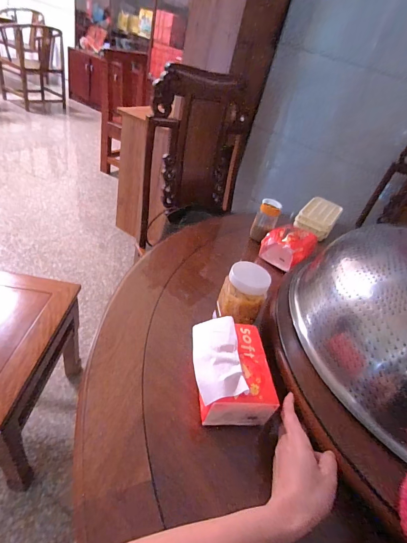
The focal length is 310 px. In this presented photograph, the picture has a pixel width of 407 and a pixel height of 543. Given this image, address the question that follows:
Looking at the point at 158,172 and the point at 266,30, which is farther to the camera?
the point at 266,30

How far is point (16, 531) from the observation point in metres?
0.847

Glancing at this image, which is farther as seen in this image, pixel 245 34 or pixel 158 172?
pixel 245 34

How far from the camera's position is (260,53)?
1405mm

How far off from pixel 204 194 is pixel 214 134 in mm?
226

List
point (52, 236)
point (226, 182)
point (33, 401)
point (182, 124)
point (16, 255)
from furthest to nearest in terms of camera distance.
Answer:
point (52, 236), point (16, 255), point (226, 182), point (182, 124), point (33, 401)

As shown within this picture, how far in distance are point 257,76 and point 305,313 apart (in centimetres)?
138.0

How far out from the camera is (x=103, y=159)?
2685mm

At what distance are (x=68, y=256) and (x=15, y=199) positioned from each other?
0.770m

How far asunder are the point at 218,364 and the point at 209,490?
5.48 inches

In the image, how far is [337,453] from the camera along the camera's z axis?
14.90 inches

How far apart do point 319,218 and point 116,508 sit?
0.829 meters

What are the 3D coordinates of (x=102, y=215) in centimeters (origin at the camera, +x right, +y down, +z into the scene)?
(-71.5, -39.8, 216.9)

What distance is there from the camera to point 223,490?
358mm

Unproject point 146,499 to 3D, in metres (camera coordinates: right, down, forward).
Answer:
(-0.062, 0.247, 0.331)

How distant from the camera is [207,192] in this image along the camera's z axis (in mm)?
1239

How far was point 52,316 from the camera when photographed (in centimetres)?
86.1

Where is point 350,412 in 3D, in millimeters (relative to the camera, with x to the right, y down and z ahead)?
(198, 190, 413)

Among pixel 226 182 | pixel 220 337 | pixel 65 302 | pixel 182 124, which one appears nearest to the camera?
pixel 220 337

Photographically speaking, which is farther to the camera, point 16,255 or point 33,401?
point 16,255

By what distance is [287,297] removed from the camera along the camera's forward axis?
59.1 centimetres

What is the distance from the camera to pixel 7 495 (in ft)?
2.939

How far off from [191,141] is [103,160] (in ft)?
6.045
